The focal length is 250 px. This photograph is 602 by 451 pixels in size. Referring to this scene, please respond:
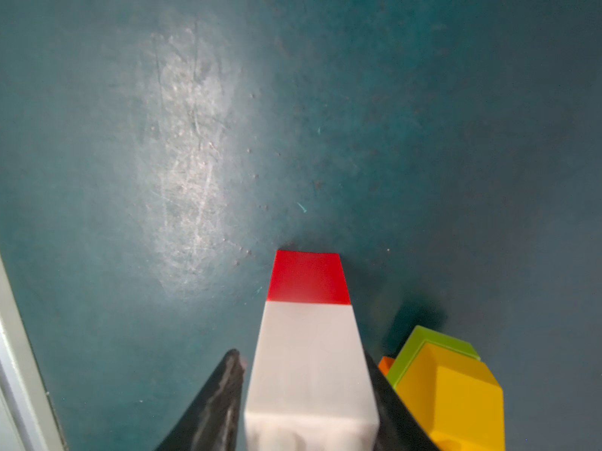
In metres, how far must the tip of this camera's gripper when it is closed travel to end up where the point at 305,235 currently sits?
0.057

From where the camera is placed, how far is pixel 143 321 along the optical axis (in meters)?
0.144

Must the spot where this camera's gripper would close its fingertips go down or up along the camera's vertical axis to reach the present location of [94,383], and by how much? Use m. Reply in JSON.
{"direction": "down", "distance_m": 0.046}

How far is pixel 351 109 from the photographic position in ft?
0.366

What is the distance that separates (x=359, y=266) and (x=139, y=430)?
0.620 feet

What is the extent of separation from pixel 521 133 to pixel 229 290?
0.156 m

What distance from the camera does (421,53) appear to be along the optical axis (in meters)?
0.106

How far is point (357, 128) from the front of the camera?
0.375 ft

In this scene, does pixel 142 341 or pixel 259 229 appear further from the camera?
pixel 142 341

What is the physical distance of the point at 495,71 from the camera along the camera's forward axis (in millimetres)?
110

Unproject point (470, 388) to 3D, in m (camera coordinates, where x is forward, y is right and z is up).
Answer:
(0.113, 0.072, -0.065)

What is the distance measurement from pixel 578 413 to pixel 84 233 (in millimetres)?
313

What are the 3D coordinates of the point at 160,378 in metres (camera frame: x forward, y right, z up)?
(0.158, -0.091, -0.091)

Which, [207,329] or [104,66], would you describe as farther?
[207,329]

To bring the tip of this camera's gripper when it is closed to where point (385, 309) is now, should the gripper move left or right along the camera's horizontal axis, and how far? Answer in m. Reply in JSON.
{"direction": "right", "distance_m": 0.047}

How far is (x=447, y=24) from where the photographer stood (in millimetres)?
103

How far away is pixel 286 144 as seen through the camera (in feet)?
0.378

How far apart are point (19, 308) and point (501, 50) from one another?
0.274 meters

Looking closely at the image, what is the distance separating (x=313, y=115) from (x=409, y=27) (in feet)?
0.157

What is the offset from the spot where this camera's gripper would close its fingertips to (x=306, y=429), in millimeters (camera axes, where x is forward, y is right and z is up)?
(-35, 2, 5)

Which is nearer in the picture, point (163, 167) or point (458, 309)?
point (163, 167)

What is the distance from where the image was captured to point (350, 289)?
0.140 metres

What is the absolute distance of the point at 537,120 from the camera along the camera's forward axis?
0.117 metres

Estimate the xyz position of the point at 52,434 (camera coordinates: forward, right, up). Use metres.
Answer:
(0.172, -0.179, -0.140)
